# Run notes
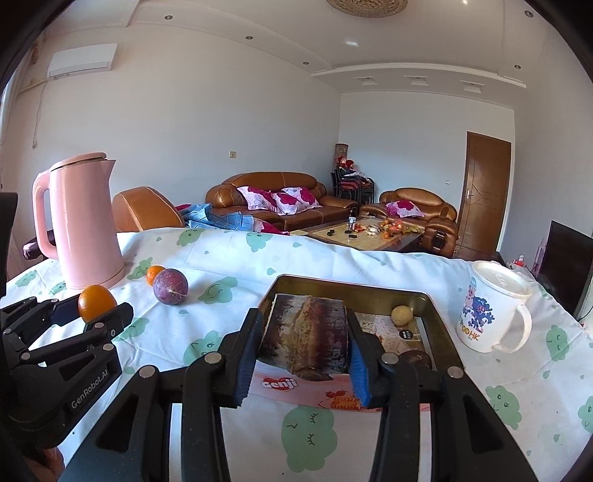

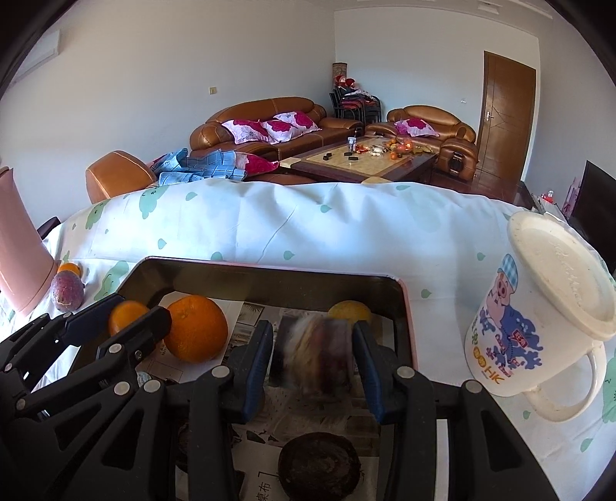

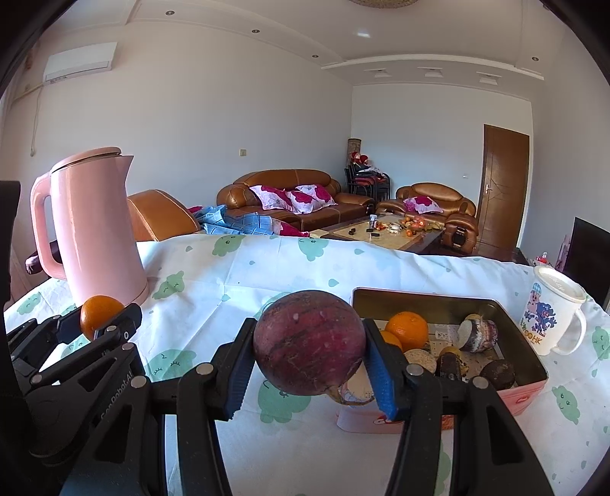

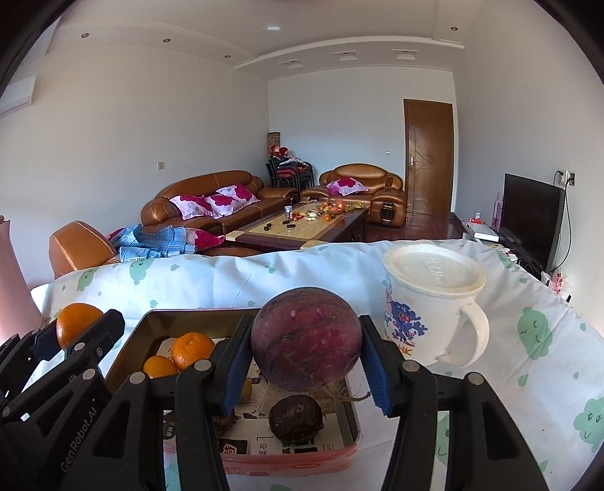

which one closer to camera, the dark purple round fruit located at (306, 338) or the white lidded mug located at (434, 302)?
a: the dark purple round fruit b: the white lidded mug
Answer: a
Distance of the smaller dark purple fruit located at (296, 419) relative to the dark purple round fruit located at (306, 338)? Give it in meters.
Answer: 0.1 m
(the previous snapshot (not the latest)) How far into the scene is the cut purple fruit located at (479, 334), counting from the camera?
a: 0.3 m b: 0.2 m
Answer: b
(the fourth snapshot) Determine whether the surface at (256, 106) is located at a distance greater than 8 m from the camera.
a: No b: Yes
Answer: a
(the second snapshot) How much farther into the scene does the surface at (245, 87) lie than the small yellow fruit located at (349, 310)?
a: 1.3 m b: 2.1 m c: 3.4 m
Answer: b
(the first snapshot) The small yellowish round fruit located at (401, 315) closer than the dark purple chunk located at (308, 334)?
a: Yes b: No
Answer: b
